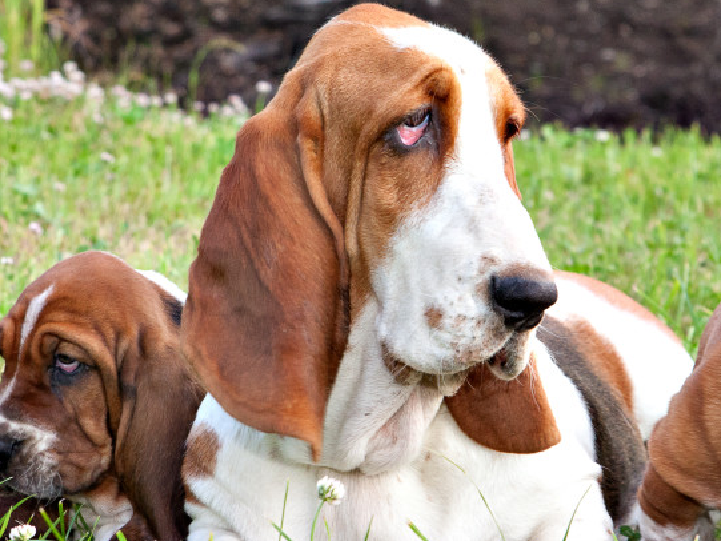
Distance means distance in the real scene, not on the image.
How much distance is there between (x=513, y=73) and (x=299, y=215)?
5.97 meters

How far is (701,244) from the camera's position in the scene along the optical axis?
17.0 ft

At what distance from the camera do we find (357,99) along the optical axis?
104 inches

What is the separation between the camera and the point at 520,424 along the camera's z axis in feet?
9.52

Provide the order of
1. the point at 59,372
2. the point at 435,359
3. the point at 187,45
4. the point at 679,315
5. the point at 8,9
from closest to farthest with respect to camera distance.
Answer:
the point at 435,359
the point at 59,372
the point at 679,315
the point at 8,9
the point at 187,45

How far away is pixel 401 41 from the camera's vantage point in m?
2.70

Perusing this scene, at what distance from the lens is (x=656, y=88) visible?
327 inches

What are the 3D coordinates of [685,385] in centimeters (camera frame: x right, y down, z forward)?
(76, 27, 319)

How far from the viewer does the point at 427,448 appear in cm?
294

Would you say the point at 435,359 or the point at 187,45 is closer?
the point at 435,359

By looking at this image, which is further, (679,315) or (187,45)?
(187,45)

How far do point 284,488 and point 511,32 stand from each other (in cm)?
640

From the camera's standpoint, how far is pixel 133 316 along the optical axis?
318cm

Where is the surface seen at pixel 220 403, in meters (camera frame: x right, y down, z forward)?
(-0.26, 0.25, 2.66)

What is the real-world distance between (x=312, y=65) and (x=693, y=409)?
3.85ft

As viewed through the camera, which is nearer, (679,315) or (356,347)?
(356,347)

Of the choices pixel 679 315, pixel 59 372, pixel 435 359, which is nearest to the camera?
pixel 435 359

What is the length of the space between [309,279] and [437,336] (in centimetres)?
28

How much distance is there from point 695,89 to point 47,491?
236 inches

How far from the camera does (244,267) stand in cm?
265

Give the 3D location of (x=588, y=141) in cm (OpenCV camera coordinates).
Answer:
(120, -67, 716)

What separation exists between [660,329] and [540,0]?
5.62 m

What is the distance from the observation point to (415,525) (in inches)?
113
